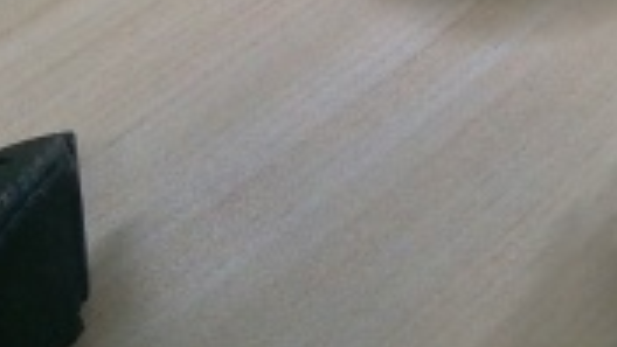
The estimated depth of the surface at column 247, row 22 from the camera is twelve centimetres.
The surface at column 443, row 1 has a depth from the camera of thirteen centimetres.
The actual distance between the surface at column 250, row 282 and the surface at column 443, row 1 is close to six centimetres.
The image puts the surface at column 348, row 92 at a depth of twelve centimetres.
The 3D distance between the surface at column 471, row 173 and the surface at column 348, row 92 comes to two centimetres.
